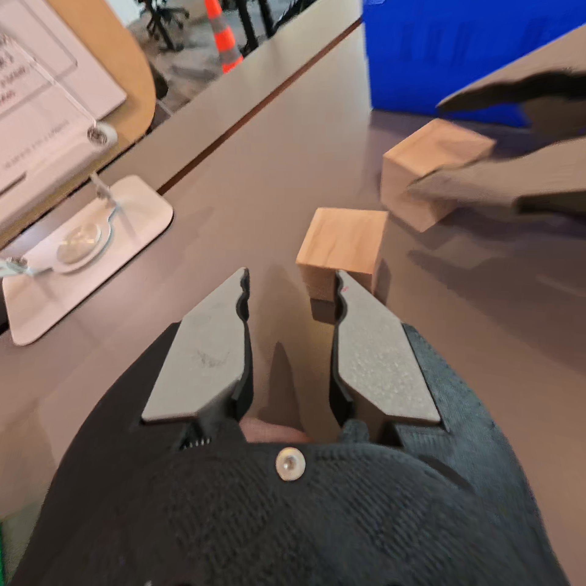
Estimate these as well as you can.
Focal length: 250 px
What's the range from the camera to the spot at <221, 428> (centimetres)?
5.9 centimeters

What's the range from the camera to the spot at <334, 10> (centimetres)?
46.6 centimeters

What's the range from the camera to the spot at <194, 57> (centimetres)?
285.1 centimeters

What's the range from the camera to the spot at <25, 451> (centimetres)?
21.0 centimeters

What's the range from the camera to the spot at <14, 86> (centimetres)?
16.8 centimeters

What's the range from the camera to the spot at <126, 187> (centimetres)?
36.2 centimeters

